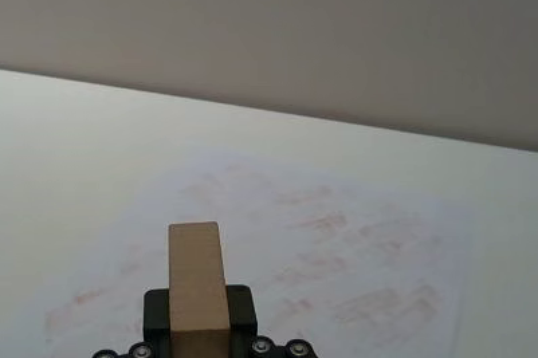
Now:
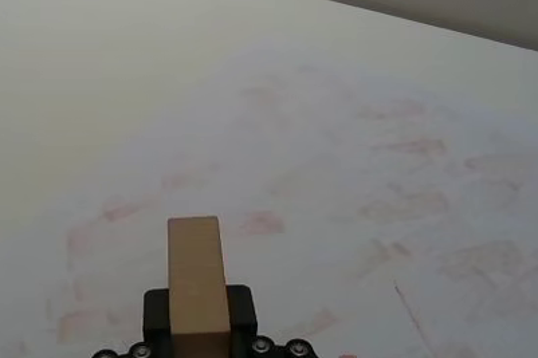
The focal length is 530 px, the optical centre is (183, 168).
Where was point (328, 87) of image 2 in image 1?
[253, 182]
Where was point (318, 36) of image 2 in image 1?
[247, 141]
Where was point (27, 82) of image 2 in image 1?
[12, 202]
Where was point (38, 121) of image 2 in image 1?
[21, 232]
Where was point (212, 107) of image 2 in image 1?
[160, 208]
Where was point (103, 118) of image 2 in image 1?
[73, 225]
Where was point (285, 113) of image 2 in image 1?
[218, 206]
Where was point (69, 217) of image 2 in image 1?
[46, 305]
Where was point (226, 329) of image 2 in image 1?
on the gripper
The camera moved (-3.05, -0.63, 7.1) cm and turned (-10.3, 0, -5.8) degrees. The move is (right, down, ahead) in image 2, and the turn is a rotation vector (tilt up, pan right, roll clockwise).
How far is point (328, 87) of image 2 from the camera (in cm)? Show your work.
Match in image 1: (253, 182)
Lens distortion: small
Corrected for the turn = (253, 182) rotated by (10.3, 0, 5.8) degrees = (257, 93)
Parallax in x = 257 − 328 = -71 px
Pixels from centre = 257 − 183 = 74 px
Depth = (focal length × move right − pixels from centre × move ahead) ÷ parallax = (530 × (-3.05) − 74 × 7.1) ÷ (-71) = (-1616.5 − 525.4) ÷ (-71) = -2141.9 ÷ (-71) = 30.2 cm
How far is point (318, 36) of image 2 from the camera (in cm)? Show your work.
Match in image 1: (247, 141)
Lens distortion: small
Corrected for the turn = (247, 141) rotated by (10.3, 0, 5.8) degrees = (256, 51)
Parallax in x = 256 − 318 = -62 px
Pixels from centre = 256 − 183 = 73 px
Depth = (focal length × move right − pixels from centre × move ahead) ÷ parallax = (530 × (-3.05) − 73 × 7.1) ÷ (-62) = (-1616.5 − 518.3) ÷ (-62) = -2134.8 ÷ (-62) = 34.4 cm
